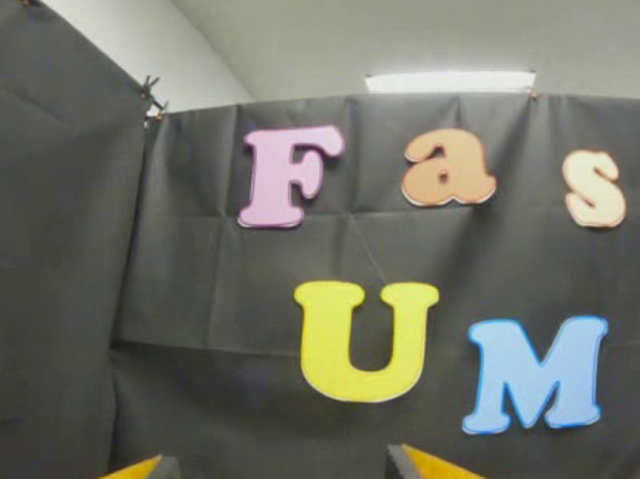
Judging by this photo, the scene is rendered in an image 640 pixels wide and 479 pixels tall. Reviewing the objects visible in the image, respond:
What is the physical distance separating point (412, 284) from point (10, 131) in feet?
3.781

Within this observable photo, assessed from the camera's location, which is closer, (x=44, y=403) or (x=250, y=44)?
(x=44, y=403)

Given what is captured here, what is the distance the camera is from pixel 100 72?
131.0cm

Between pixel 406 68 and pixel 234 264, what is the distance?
284.2 cm

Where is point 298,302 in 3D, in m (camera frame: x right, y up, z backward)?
(-0.055, -0.190, -1.188)

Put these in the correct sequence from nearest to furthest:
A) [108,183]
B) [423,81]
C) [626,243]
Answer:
[626,243] → [108,183] → [423,81]

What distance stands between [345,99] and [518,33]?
2.141 m

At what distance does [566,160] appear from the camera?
3.962 feet

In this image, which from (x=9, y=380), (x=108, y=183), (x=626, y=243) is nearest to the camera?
(x=9, y=380)

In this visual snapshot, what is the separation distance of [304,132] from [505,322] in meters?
0.893

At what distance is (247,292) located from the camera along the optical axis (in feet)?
4.010

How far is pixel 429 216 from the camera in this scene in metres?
1.231

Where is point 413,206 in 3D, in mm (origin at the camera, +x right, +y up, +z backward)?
(264, 107, -1253)

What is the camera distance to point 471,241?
1.186m

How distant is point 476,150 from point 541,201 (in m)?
0.255

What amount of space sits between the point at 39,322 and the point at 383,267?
0.909m

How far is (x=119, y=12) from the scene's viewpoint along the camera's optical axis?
2.275 metres

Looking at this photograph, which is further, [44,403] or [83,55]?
[83,55]

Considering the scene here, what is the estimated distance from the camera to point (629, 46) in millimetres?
2405

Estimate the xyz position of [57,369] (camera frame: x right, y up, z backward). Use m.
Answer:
(-0.659, -0.374, -0.964)

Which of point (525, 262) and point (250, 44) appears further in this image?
point (250, 44)

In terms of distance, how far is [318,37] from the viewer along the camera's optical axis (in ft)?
10.415

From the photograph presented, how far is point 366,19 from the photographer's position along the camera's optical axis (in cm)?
289.3
